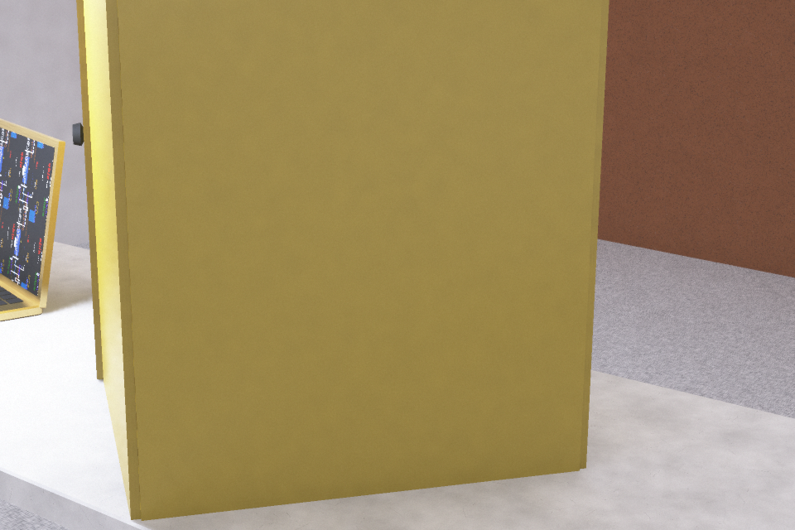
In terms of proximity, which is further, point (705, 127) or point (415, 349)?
point (705, 127)

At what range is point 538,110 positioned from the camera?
3.250ft

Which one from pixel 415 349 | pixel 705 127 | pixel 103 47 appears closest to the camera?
pixel 103 47

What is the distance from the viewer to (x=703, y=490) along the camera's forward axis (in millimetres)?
1045

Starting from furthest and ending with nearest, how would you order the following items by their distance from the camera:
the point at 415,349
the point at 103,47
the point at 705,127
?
the point at 705,127, the point at 415,349, the point at 103,47

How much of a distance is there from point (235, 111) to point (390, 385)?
0.25 metres

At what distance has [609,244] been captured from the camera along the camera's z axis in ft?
17.02

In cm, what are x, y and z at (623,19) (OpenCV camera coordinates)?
(87.2, -94.8, 501.2)

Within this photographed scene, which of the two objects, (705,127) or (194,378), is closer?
(194,378)

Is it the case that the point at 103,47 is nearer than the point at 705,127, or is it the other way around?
the point at 103,47

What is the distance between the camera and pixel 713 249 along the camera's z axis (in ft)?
16.17

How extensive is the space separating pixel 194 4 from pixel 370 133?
15.8 cm

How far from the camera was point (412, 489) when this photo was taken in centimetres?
104.2

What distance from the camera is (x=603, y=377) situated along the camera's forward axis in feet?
4.28

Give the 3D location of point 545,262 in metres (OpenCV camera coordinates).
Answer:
(0.117, -0.002, 1.024)

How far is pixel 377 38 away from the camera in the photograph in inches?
37.08

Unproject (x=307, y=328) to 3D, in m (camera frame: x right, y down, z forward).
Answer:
(-0.068, 0.048, 0.983)

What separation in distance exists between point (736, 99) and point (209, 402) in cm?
408.2

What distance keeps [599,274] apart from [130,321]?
12.838 ft

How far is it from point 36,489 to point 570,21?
56.2 centimetres

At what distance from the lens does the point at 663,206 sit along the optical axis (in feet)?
16.55

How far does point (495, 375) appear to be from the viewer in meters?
1.04

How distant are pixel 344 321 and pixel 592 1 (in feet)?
1.01
